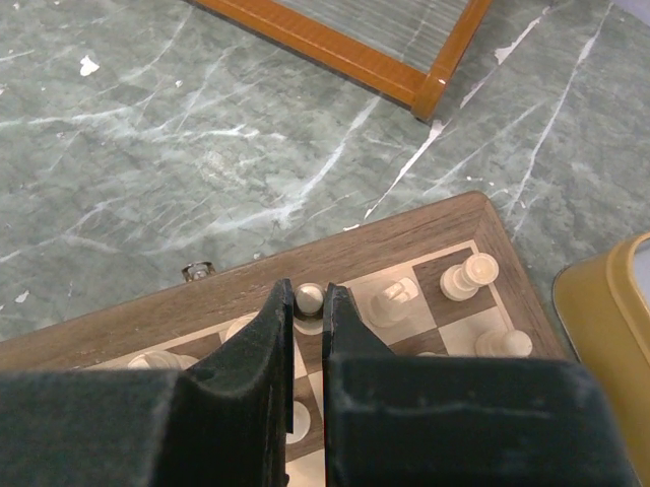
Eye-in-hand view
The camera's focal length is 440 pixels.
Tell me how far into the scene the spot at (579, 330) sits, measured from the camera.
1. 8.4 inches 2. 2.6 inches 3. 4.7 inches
1
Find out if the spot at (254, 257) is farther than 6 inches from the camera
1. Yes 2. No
1
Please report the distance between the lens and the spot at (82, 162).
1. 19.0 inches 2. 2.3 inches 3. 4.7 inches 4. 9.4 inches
4
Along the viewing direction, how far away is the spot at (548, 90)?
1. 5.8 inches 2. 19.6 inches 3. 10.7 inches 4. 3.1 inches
3
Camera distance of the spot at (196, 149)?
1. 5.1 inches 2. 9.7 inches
2
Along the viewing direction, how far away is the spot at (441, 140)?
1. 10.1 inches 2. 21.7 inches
1
